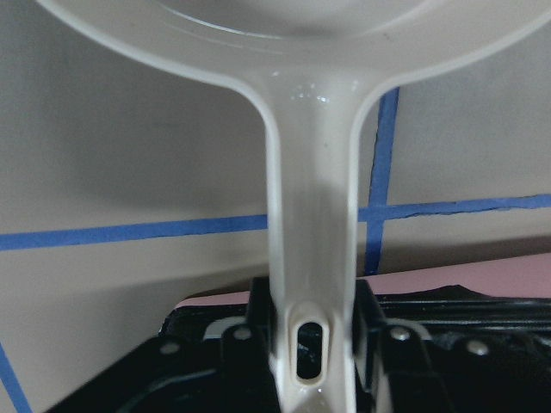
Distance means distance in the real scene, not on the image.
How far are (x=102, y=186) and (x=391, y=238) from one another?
0.529 feet

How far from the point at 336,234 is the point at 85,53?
0.137 metres

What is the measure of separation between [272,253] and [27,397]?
0.208 meters

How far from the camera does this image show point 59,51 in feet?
0.576

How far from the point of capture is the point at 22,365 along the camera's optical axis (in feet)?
0.771

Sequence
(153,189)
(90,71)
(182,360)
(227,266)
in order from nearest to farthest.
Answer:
(182,360) → (90,71) → (153,189) → (227,266)

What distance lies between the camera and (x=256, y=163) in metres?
0.206

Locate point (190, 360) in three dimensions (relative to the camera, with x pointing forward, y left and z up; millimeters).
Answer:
(97, 22, -38)

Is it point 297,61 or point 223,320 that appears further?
point 297,61

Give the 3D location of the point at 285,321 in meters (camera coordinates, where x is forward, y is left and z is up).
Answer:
(0.144, -0.002, -0.042)

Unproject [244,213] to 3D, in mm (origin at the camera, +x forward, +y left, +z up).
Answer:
(216, 19, -5)

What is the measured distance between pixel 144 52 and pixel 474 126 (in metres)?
0.173

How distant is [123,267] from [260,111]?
13.4 cm

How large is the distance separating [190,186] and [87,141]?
0.053 metres

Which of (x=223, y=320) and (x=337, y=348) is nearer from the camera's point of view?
(x=223, y=320)

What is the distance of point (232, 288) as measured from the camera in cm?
23.4

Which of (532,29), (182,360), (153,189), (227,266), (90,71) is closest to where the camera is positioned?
(182,360)

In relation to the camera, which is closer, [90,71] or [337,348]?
[337,348]

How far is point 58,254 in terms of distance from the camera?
0.212 m

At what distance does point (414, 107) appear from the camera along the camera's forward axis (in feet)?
0.675

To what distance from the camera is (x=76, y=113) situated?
186mm

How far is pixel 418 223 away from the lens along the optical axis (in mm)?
232

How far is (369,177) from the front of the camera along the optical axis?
8.56 inches
